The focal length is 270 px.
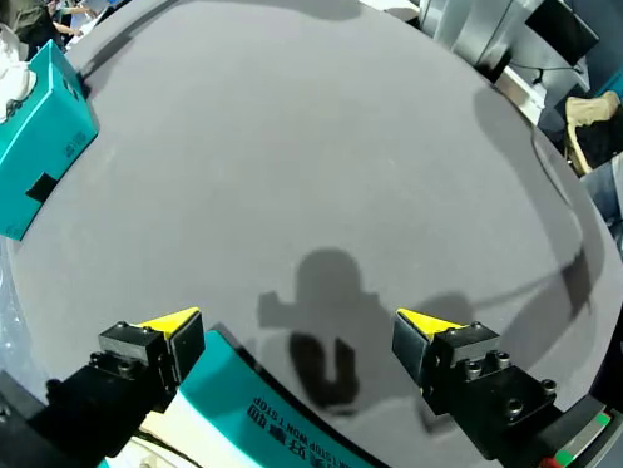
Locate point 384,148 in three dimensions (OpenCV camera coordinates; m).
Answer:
(0.095, -0.111, 0.326)

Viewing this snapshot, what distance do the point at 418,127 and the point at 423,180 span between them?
0.277 feet

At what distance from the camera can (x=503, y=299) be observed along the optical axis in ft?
0.915

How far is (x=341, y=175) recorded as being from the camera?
31.7 cm

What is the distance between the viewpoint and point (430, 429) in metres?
0.242

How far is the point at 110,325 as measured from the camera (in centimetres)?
26.8

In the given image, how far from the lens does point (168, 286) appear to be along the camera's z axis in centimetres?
28.3

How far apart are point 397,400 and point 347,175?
28.1 cm

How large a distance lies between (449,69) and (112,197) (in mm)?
605

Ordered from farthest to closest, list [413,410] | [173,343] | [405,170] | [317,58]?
1. [317,58]
2. [405,170]
3. [413,410]
4. [173,343]

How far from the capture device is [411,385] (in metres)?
0.258

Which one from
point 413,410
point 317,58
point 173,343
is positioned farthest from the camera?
point 317,58

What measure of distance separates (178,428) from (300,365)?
0.595 feet

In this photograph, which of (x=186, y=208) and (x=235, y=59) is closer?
(x=186, y=208)

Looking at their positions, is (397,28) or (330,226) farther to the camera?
(397,28)

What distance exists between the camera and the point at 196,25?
1.319ft

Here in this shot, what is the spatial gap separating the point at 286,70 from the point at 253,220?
0.247 m

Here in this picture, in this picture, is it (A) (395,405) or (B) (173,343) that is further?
(A) (395,405)

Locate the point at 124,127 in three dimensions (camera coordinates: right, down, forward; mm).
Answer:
(-315, -174, 338)

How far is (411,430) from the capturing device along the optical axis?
24.3 centimetres

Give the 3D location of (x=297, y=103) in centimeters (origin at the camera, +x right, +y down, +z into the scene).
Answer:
(-2.0, -18.3, 34.2)

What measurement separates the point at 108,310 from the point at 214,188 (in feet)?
0.750

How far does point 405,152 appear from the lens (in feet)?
1.067
